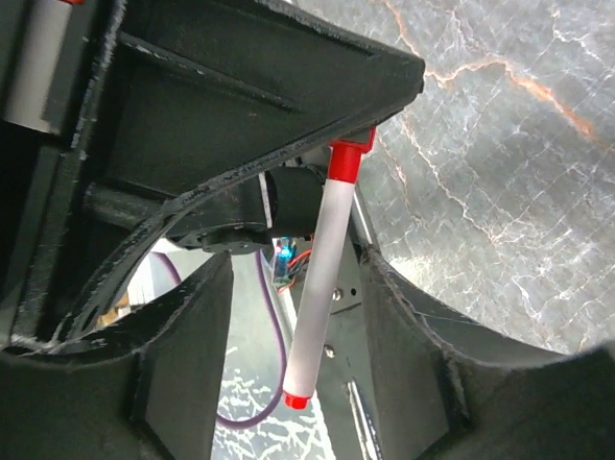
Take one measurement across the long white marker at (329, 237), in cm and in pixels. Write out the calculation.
Physical size ≈ 8.2 cm
Edge pixels: (290, 406), (352, 142)
Apparent size = √((352 − 290)² + (406 − 142)²) = 271 px
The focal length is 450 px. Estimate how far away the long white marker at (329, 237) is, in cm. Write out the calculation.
Depth = focal length × physical size ÷ apparent size = 450 × 8.2 ÷ 271 = 13.6 cm
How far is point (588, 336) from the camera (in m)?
0.244
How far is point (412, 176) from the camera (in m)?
0.334
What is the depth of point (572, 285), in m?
0.250
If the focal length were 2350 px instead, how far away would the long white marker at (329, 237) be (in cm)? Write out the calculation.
Depth = focal length × physical size ÷ apparent size = 2350 × 8.2 ÷ 271 = 71.1 cm
